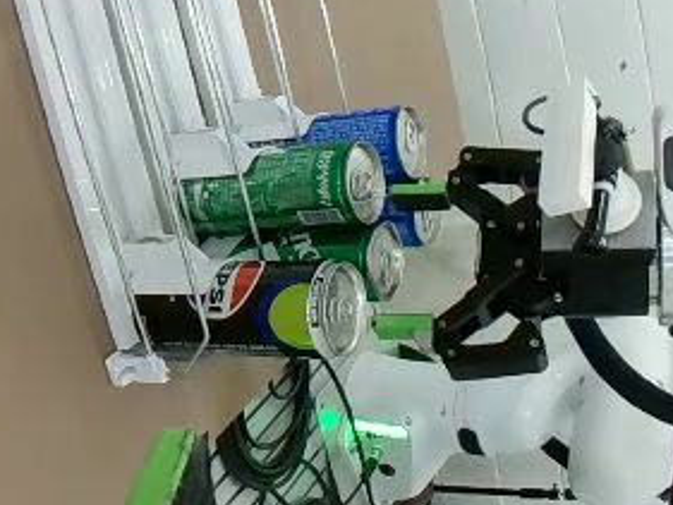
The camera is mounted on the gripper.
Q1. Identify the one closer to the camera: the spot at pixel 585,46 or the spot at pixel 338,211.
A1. The spot at pixel 338,211 is closer to the camera.

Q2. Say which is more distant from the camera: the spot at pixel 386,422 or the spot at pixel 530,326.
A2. The spot at pixel 386,422 sits farther back.

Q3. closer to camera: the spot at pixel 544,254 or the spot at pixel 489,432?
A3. The spot at pixel 544,254 is closer.

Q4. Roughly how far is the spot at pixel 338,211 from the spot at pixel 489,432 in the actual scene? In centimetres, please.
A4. Roughly 56.8 cm.

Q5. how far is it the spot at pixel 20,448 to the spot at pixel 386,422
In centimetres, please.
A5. roughly 62.7 cm

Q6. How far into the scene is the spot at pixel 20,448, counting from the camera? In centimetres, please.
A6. Depth: 45.5 cm.

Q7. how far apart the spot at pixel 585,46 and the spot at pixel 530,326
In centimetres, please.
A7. I get 151.7 cm.

